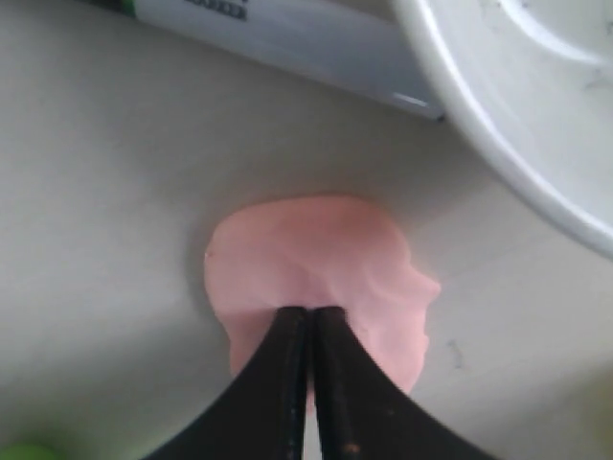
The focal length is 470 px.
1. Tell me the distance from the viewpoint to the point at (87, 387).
roughly 13.1 centimetres
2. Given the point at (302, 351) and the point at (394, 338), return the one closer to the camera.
the point at (302, 351)
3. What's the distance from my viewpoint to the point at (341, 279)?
roughly 11.4 centimetres
